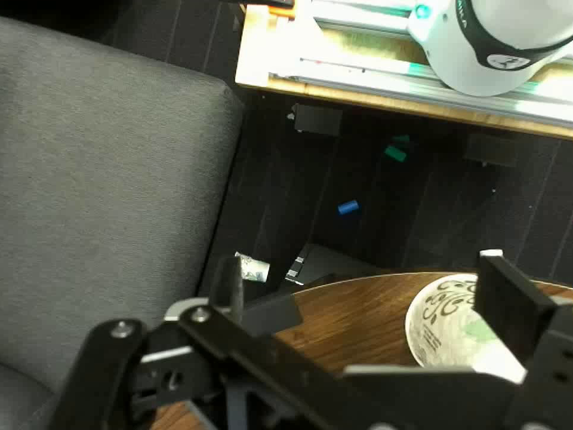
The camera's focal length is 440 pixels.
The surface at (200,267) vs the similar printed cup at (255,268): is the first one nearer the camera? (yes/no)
yes

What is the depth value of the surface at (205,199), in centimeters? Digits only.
112.9

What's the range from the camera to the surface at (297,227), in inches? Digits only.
59.1

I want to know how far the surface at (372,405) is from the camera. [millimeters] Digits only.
75

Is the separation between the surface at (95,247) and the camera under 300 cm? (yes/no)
yes

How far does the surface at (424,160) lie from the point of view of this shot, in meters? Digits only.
1.414

